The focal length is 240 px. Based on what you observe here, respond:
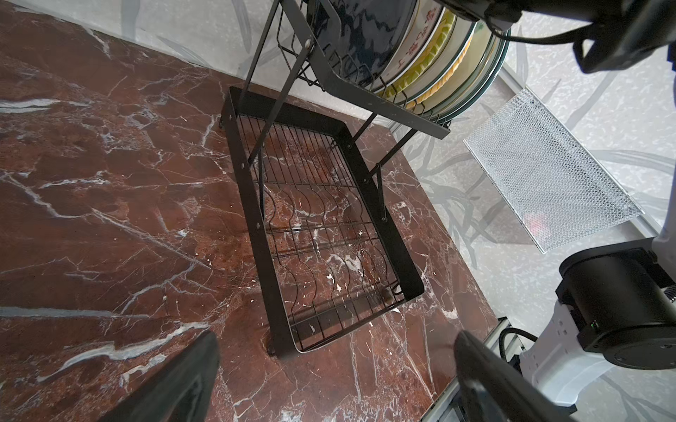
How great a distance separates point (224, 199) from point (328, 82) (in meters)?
0.24

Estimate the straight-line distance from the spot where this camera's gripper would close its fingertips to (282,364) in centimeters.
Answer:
25.8

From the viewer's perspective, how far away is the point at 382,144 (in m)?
0.83

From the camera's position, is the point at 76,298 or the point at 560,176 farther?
the point at 560,176

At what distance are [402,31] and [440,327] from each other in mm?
523

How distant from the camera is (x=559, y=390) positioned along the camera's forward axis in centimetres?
35.4

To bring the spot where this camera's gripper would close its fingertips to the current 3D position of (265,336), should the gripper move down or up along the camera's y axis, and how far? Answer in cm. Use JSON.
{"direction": "down", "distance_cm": 10.4}

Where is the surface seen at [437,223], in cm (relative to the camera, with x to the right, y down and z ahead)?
(32.7, 4.0, 76.8)

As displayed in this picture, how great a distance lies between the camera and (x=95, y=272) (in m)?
0.24

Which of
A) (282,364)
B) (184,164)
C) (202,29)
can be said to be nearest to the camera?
(282,364)

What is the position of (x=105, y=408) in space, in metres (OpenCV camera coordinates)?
(-0.202, 0.163, 0.206)

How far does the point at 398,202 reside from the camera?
27.13 inches

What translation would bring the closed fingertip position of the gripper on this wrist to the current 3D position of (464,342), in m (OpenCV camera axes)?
(0.047, -0.004, -0.008)

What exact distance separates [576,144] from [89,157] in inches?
37.03

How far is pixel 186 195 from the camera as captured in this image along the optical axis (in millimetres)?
341

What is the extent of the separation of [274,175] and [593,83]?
0.79 m

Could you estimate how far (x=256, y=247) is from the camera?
0.32 meters

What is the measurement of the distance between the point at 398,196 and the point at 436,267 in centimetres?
21.4

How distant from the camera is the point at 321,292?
15.37 inches

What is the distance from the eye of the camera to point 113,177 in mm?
299

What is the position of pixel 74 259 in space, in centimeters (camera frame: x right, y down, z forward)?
(-26.8, 4.8, 24.1)

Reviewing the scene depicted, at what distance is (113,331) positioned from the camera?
23.2 centimetres

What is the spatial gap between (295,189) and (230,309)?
0.783ft

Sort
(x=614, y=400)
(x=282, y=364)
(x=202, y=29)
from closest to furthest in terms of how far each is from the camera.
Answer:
(x=282, y=364) → (x=202, y=29) → (x=614, y=400)

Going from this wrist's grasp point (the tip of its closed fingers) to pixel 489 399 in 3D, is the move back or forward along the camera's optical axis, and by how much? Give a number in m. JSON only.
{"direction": "back", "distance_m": 0.018}

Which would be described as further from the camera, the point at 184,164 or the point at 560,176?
the point at 560,176

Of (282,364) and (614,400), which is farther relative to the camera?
(614,400)
